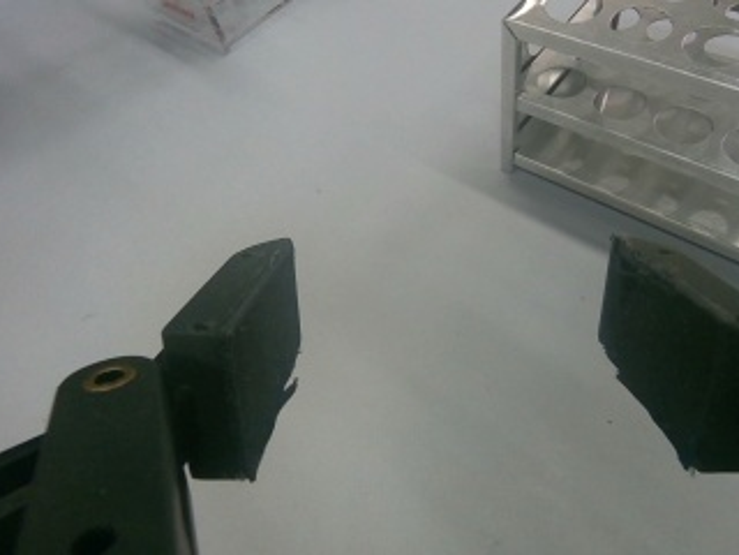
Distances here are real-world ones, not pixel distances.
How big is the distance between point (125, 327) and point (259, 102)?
0.139 m

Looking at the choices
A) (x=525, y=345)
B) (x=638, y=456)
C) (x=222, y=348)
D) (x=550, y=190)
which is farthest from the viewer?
(x=550, y=190)

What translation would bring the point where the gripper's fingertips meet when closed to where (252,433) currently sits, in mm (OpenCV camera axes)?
(-37, 18, -31)

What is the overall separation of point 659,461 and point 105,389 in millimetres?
156

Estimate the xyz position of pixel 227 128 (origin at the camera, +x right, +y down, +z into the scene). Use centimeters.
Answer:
(-7.5, -7.9, 27.4)

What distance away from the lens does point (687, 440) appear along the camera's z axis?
2.99 inches

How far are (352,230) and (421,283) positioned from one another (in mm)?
42

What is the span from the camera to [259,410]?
83 mm

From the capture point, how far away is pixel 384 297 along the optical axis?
201 millimetres

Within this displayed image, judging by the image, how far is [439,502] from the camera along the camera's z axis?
6.21 inches

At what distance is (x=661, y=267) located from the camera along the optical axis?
8.4 cm

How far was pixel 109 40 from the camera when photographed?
0.343 metres

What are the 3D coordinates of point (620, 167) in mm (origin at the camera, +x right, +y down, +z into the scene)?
(102, -45, 196)

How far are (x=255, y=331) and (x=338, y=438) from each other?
0.105m

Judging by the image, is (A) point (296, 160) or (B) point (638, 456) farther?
(A) point (296, 160)

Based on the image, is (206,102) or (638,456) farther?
(206,102)

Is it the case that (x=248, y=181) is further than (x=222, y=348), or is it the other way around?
(x=248, y=181)

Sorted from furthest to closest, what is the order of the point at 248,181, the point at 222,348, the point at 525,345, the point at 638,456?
1. the point at 248,181
2. the point at 525,345
3. the point at 638,456
4. the point at 222,348

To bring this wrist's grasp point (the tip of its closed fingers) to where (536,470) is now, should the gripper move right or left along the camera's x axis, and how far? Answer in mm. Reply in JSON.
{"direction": "right", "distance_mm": 35}

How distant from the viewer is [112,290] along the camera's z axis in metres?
0.230

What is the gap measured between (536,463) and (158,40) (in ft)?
1.094

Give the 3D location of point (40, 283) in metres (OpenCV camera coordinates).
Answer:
(-0.148, 0.003, 0.240)

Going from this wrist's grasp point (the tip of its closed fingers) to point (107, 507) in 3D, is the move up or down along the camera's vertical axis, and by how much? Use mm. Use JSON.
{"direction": "down", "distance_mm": 16}

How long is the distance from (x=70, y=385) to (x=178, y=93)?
0.266 meters

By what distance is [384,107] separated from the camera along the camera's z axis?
0.261 meters

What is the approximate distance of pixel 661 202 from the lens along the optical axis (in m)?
0.184

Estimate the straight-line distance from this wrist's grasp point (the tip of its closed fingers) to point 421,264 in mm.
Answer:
96
